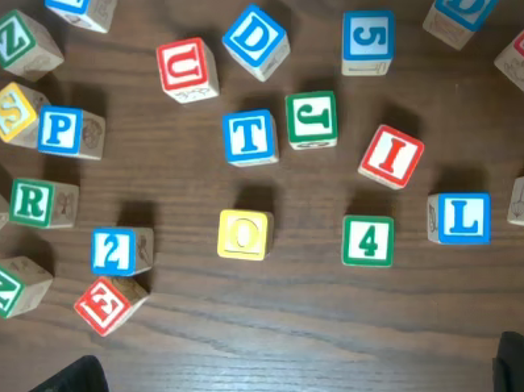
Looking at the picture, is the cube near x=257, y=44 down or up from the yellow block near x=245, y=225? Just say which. up
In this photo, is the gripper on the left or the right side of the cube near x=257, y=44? right
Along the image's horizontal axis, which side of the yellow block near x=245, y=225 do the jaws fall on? right
